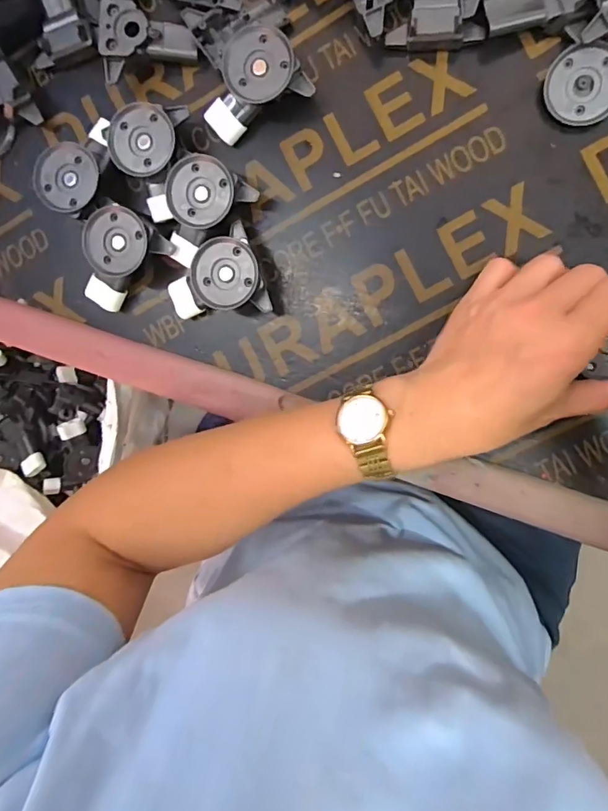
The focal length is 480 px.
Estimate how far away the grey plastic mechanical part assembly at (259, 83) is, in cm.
29.4
